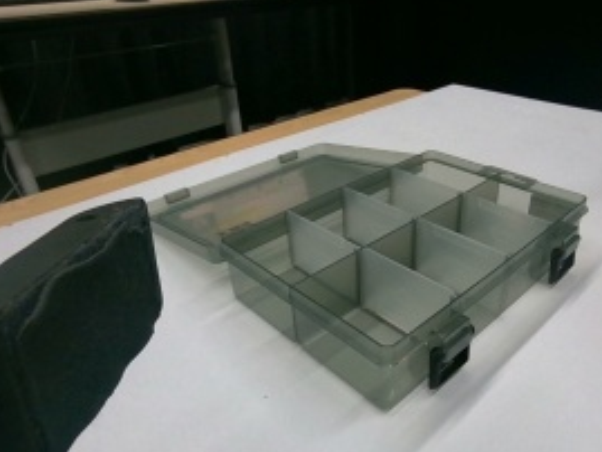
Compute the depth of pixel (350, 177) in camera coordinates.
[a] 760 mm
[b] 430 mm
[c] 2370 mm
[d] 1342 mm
b
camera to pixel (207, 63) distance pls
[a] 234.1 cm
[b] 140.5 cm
a
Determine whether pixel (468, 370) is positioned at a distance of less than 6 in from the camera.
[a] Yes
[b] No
b
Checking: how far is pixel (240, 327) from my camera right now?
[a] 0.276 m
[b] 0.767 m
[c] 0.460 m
a
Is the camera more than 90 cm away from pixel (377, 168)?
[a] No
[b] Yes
a
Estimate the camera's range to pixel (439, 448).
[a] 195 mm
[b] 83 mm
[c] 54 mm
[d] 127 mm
a
